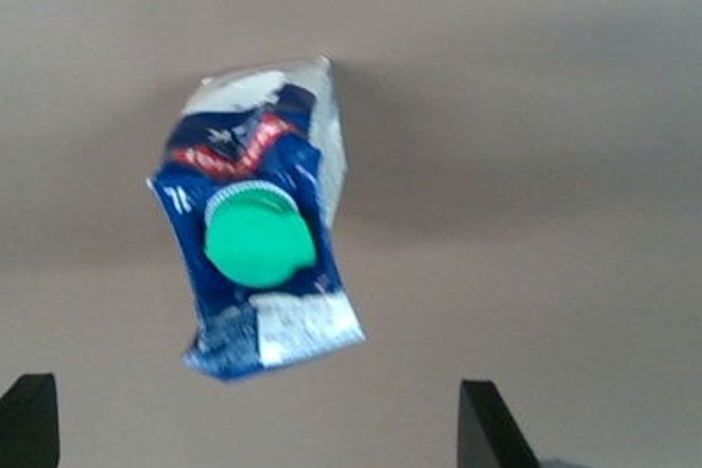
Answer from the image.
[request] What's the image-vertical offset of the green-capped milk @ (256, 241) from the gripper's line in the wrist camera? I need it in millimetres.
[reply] Up 23 mm.
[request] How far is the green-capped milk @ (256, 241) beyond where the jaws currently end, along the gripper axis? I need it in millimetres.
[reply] 59 mm.
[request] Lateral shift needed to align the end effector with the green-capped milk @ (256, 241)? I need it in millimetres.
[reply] Left 6 mm.
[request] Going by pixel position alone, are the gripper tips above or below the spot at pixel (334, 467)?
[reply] Above.
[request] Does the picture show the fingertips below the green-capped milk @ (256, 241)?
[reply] Yes.
